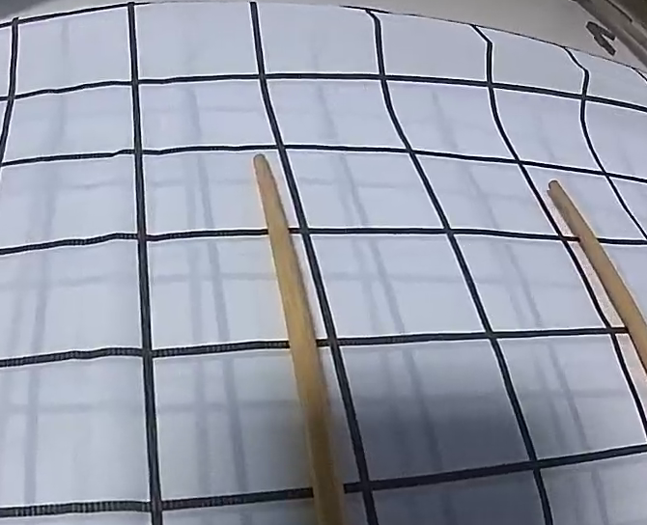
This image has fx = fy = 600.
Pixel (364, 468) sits 0.13 m from the camera.
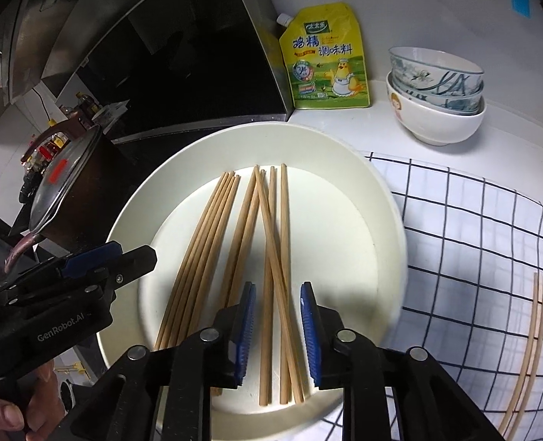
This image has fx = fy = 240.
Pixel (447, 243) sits 0.19 m from the camera.
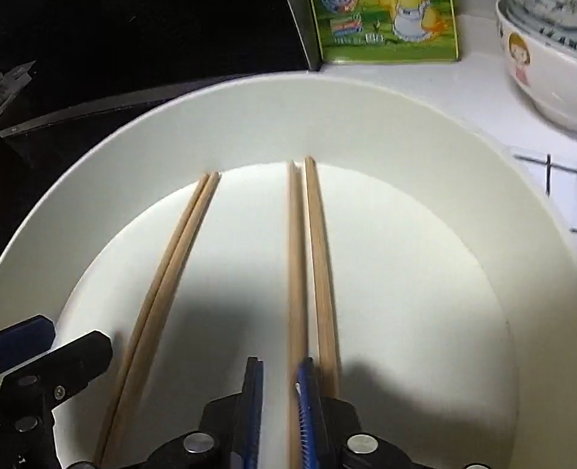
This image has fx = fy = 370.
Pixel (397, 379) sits 0.14 m from the camera.
